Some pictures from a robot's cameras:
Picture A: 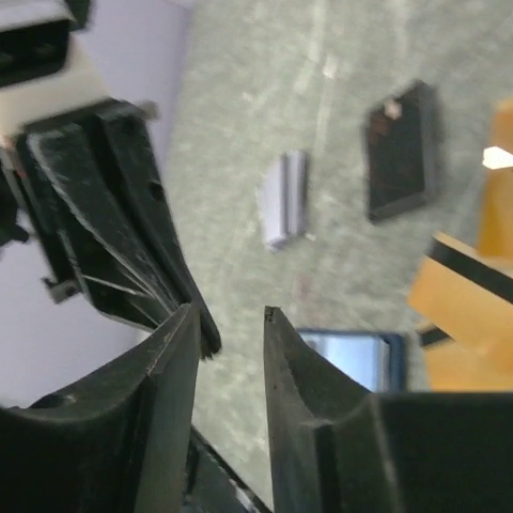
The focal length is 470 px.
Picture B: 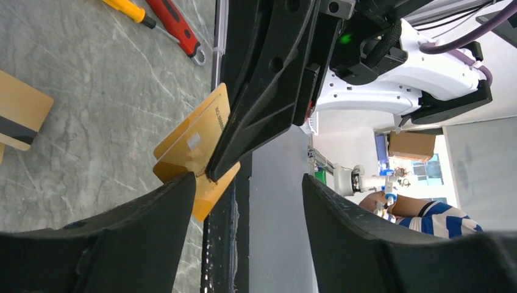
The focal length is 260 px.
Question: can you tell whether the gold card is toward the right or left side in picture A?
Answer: right

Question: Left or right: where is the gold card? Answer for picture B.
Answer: left

